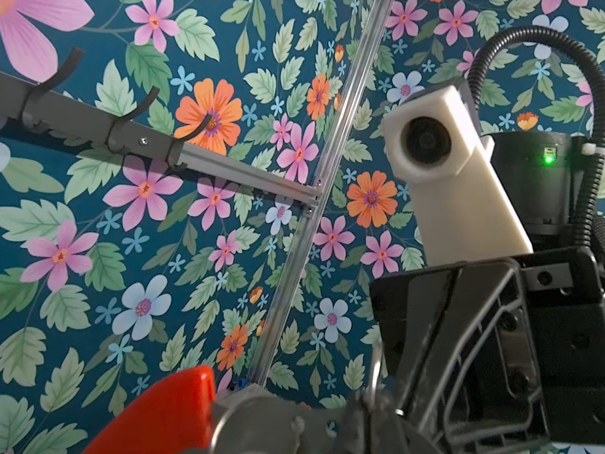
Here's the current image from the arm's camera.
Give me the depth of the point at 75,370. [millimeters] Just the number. 539
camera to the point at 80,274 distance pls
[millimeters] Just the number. 504
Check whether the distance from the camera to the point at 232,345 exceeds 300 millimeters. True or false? True.
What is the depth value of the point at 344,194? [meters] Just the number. 0.861
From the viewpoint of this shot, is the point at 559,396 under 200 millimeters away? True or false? True.
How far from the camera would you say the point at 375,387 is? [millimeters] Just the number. 93
